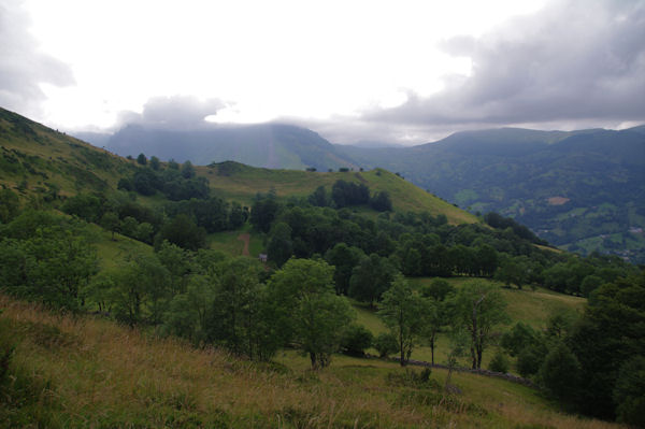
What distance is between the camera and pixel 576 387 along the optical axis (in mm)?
26203

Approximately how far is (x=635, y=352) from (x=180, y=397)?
3589cm

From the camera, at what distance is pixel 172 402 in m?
7.15

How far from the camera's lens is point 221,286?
2695cm

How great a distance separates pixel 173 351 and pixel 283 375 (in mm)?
4234

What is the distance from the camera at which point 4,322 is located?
329 inches

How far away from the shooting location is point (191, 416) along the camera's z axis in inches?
264

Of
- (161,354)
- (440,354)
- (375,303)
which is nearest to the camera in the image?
(161,354)

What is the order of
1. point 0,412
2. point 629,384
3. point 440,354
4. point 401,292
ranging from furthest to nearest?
point 440,354, point 401,292, point 629,384, point 0,412

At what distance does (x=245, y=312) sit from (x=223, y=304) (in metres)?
2.04

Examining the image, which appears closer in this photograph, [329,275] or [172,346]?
[172,346]

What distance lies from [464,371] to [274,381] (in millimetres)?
32702

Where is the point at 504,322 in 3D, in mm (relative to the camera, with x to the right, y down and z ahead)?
(23795, 14038, 39500)

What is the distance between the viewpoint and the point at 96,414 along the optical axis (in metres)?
5.83

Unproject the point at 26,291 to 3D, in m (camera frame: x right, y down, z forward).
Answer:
(-25.23, 6.59, 25.77)

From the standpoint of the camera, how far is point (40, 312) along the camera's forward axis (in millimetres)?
11789

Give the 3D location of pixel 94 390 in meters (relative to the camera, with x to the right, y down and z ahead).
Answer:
(-5.03, 3.88, 6.66)

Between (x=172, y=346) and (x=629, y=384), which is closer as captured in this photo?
(x=172, y=346)

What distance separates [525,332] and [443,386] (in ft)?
105

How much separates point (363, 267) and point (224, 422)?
65029mm

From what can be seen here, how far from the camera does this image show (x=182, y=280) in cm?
4212

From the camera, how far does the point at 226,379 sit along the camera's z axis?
9.78m

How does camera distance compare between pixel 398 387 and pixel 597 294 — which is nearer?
pixel 398 387
